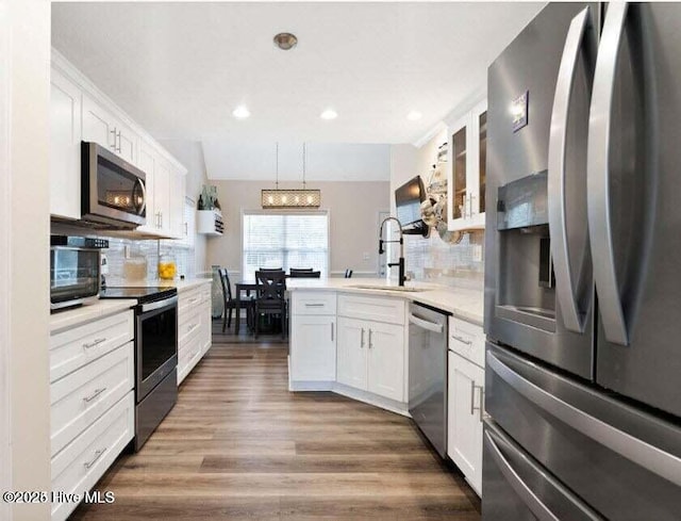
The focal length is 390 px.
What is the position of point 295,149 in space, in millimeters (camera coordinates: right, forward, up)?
(-839, 7324, 2053)

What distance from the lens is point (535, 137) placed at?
935 millimetres

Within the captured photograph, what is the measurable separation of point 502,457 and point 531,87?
96 centimetres

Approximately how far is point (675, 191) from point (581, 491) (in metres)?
0.60

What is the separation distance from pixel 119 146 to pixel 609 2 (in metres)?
2.96

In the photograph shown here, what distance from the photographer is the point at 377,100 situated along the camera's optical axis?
2957mm

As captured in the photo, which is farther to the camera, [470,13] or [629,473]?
[470,13]

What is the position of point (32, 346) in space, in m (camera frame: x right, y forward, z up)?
(-0.68, 0.88, -0.19)

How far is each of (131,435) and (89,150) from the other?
1.61 m

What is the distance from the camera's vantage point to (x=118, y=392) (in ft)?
6.69

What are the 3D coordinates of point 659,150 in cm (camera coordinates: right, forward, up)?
(50, 61, 17)

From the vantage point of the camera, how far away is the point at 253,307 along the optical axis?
582 cm

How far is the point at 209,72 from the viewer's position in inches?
98.5

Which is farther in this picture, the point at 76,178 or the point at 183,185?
the point at 183,185

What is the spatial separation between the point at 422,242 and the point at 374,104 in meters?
1.48

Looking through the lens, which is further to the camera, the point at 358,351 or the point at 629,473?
the point at 358,351

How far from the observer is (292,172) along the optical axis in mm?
7777

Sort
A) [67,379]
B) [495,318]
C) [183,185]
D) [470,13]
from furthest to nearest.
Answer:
[183,185] → [470,13] → [67,379] → [495,318]

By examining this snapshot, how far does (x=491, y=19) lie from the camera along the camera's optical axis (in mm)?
1925

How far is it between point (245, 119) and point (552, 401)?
3.22m

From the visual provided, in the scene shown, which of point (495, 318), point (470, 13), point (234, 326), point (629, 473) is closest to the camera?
point (629, 473)

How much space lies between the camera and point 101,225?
2736mm

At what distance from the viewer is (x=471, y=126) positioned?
254 cm
